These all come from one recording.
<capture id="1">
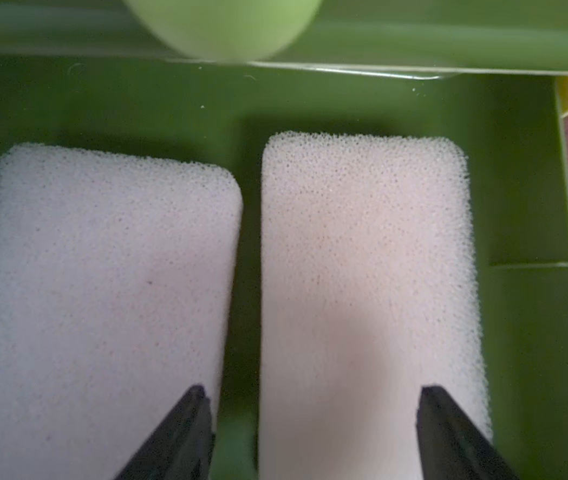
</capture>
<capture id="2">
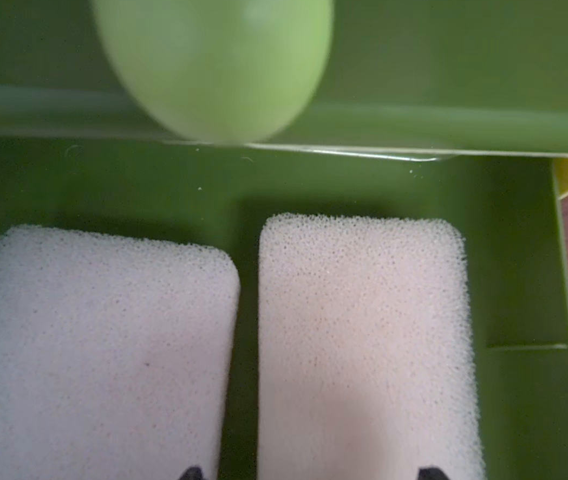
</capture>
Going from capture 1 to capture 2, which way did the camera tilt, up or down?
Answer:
up
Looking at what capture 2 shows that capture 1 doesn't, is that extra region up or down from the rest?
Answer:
up
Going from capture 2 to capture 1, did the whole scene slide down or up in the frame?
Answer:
up
